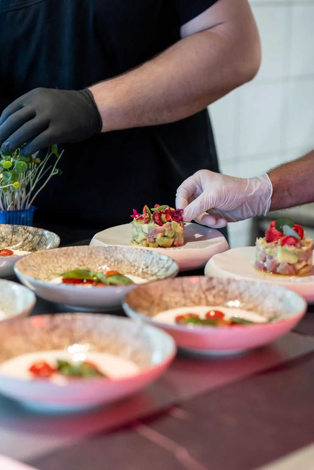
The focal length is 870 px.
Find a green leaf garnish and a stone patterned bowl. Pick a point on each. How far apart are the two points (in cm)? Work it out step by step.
Green leaf garnish: at (77, 369), depth: about 87.7 cm
Stone patterned bowl: at (219, 298), depth: about 109.1 cm
Gap across the image: about 16.7 cm
Depth gap = 109.1 - 87.7 = 21.4 cm
Straight-line distance = sqrt(gap across the image^2 + depth gap^2) = sqrt(16.7^2 + 21.4^2) = 27.1 cm
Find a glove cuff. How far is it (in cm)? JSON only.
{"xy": [95, 108], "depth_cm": 164.2}
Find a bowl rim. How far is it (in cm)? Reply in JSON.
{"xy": [213, 328], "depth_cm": 93.9}
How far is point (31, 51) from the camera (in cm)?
177.3
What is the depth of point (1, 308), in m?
1.060
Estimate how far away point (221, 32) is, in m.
1.754
